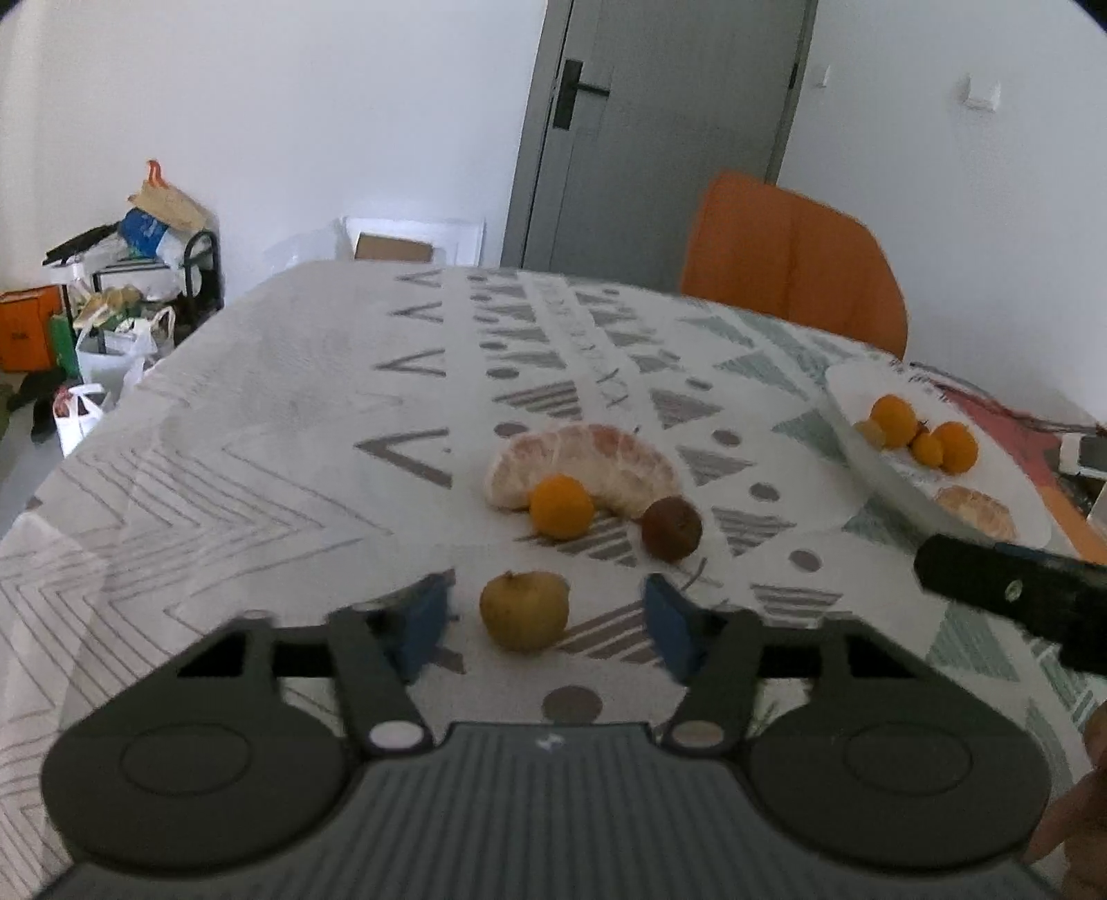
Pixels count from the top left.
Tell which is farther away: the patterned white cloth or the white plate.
The white plate.
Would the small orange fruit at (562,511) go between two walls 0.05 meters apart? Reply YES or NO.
YES.
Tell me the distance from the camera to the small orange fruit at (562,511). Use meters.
0.20 meters.
